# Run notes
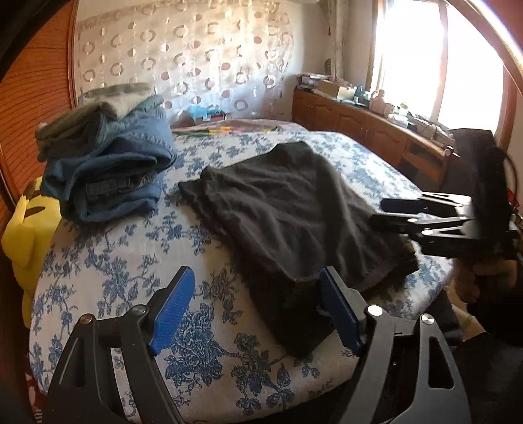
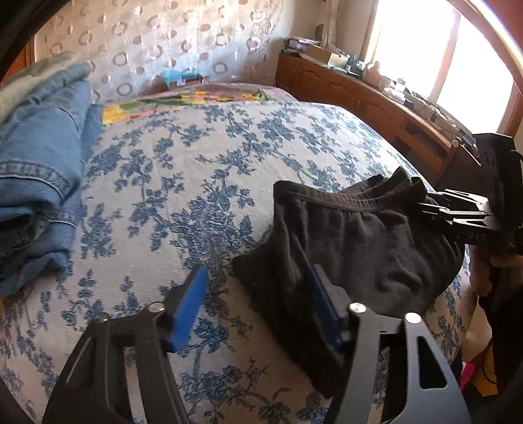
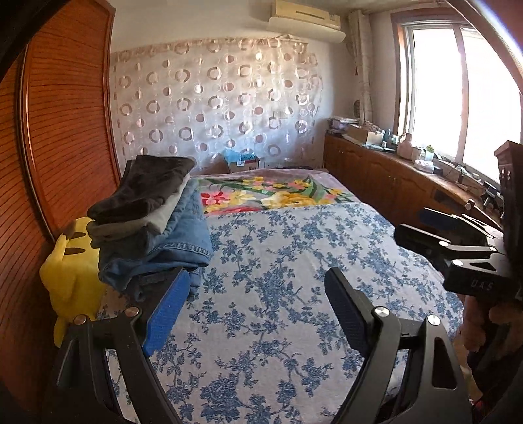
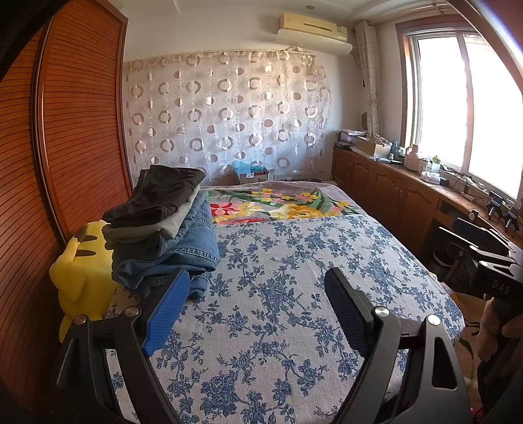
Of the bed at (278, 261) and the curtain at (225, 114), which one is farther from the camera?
curtain

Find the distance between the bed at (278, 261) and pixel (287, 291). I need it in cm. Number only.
8

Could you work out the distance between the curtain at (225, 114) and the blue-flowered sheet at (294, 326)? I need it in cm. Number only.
201

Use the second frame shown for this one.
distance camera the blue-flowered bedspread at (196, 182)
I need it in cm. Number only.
17

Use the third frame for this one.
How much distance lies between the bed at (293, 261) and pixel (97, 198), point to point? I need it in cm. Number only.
102

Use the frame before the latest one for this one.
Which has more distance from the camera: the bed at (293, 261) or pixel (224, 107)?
pixel (224, 107)

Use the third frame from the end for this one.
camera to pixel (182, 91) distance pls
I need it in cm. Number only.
94

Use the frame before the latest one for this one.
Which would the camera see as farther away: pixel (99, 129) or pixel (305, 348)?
pixel (99, 129)

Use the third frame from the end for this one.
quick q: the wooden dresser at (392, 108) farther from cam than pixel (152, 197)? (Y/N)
Y.

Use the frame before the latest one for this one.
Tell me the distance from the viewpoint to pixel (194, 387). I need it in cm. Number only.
16

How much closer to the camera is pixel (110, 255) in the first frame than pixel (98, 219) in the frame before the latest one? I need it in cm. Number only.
4

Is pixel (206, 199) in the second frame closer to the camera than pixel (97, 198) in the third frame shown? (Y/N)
Y.

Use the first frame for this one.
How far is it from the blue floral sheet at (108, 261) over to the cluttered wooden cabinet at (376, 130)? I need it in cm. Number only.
164

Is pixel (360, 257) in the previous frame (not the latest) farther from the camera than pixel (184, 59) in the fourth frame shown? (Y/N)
N.

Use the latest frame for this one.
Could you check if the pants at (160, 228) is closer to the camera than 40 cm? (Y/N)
Y.

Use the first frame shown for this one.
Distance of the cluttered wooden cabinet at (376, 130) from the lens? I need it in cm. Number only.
121

